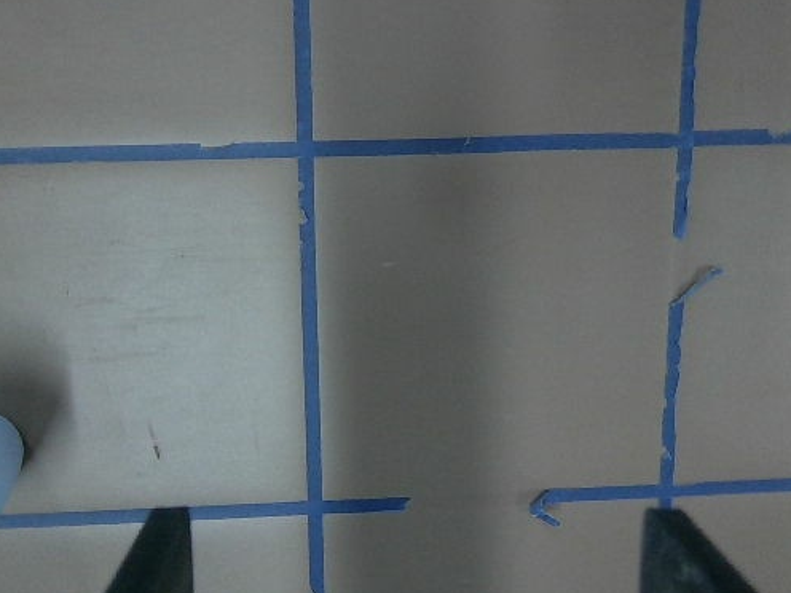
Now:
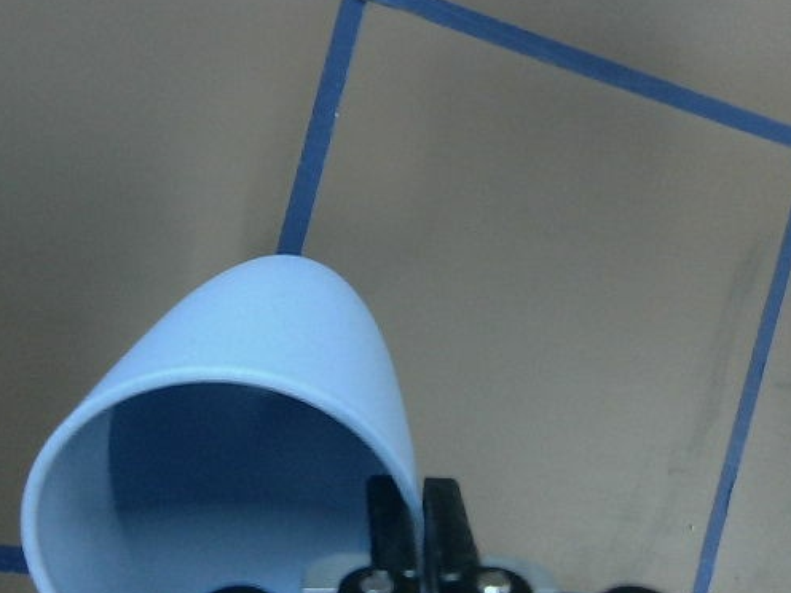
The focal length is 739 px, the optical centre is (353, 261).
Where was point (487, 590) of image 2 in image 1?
on the gripper
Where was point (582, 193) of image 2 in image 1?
out of view
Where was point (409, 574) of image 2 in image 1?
on the gripper
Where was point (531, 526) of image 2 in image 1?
out of view
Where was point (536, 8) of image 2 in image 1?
out of view
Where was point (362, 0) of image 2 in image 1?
out of view
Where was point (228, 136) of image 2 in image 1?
out of view
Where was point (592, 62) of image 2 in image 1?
out of view
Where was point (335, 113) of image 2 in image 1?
out of view
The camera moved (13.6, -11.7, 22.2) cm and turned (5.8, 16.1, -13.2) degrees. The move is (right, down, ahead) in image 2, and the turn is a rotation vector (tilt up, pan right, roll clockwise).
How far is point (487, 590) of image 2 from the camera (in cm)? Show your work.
In image 1: it moves with the camera, so can't triangulate
Depth ≈ 11.1 cm
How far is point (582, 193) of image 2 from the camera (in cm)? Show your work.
In image 1: out of view, so can't triangulate
Depth ≈ 32.3 cm
